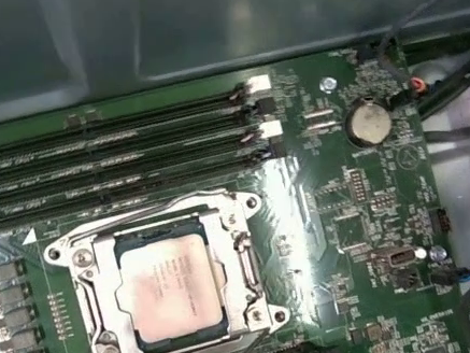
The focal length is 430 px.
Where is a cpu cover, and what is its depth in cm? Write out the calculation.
Position in the image: (161, 216)
Edges: (78, 307), (256, 265)
Span in pixels = sqrt((256 - 78)**2 + (307 - 265)**2) = 183 px
Real span ~ 8.3 cm
Distance = focal length * real span / span in pixels = 430 * 8.3 / 183 = 19.5 cm
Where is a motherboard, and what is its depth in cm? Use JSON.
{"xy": [354, 256], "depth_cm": 20.9}
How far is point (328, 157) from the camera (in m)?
0.207
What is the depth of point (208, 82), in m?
0.198
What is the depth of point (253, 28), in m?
0.165
